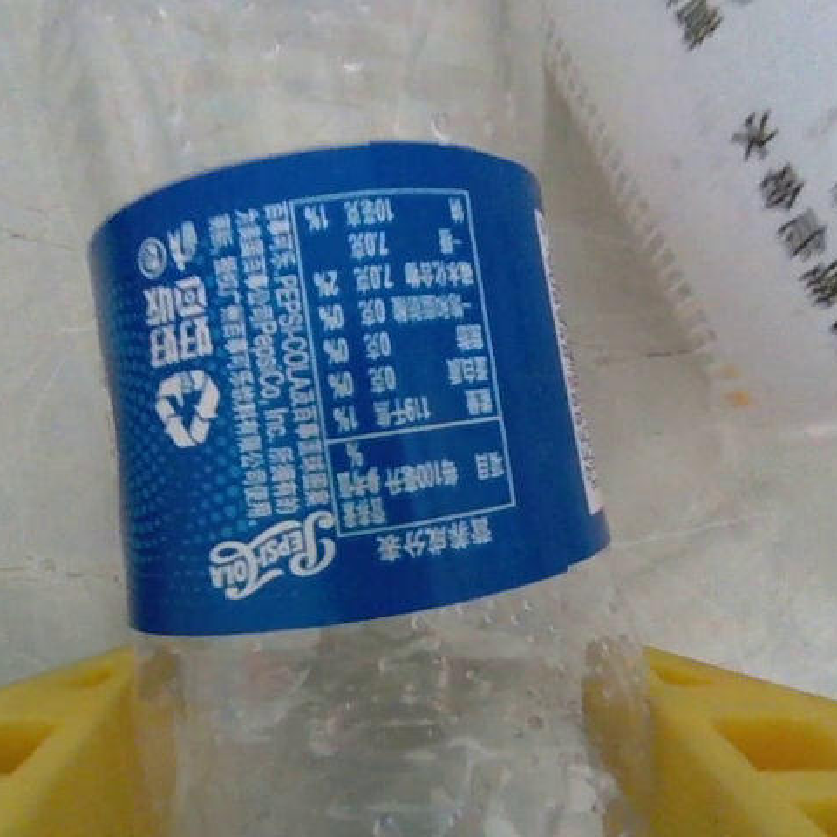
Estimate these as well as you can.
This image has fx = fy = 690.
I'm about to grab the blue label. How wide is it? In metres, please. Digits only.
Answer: 0.048
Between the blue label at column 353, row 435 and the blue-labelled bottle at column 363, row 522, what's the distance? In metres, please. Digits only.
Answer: 0.008
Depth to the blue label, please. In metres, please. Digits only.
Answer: 0.062
